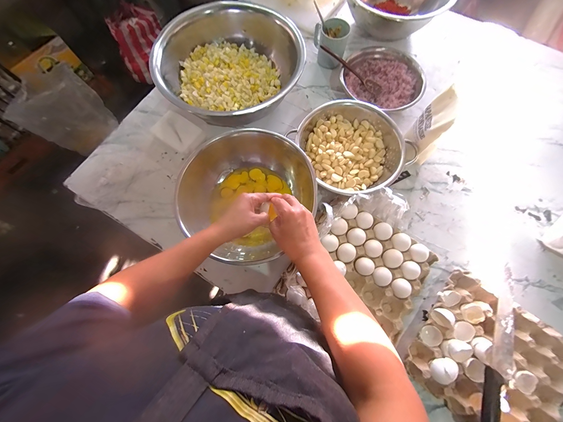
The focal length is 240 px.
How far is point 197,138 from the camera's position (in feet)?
2.248

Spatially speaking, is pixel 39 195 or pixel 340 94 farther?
pixel 39 195

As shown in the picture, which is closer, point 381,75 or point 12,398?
point 12,398

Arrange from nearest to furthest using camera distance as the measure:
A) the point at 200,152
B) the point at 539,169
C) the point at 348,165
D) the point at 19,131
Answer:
the point at 200,152, the point at 348,165, the point at 539,169, the point at 19,131

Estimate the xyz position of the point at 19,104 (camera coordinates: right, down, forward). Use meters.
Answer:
(-1.265, -0.516, 1.140)

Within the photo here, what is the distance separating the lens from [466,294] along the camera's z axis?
53.1 cm

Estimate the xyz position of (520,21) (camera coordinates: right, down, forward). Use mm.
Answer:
(1397, -1110, 1385)

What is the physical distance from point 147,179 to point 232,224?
1.368 feet

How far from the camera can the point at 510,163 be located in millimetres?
710

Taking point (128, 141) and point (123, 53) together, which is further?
point (123, 53)

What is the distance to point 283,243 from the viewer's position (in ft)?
1.317

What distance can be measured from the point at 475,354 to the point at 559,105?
2.659ft

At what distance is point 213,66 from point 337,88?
1.317 ft

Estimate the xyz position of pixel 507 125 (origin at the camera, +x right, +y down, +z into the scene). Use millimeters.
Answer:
(710, -268, 744)

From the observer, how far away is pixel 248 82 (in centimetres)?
72.8

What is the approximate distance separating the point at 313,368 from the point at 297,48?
2.317ft

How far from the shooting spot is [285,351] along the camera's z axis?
257 mm

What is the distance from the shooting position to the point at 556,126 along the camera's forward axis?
0.718m

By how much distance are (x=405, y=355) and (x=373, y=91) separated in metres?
0.725

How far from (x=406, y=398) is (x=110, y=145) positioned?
883 mm

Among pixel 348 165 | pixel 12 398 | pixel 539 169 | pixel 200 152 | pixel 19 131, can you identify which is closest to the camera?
pixel 12 398

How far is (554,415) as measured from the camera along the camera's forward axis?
46.3 centimetres

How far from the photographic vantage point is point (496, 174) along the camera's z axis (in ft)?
2.314
